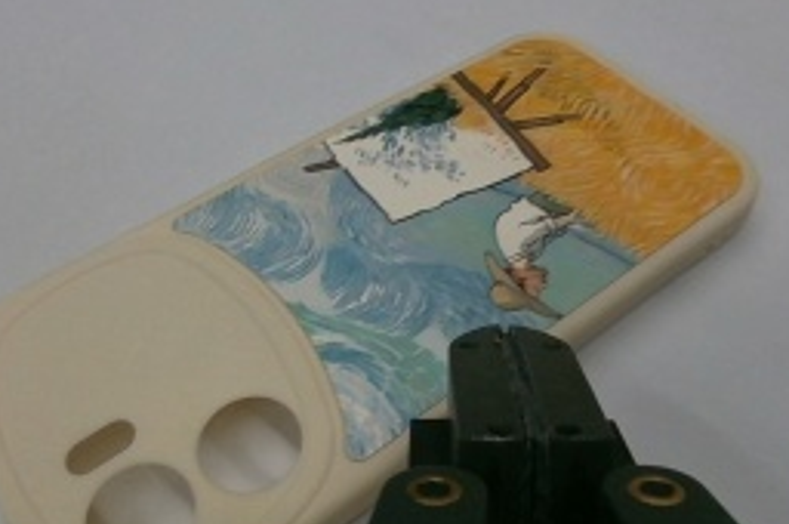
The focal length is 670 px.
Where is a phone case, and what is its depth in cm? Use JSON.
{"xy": [195, 383], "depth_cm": 12.8}
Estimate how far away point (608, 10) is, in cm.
20.8
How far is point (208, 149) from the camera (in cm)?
17.9
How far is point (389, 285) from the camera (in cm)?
13.9
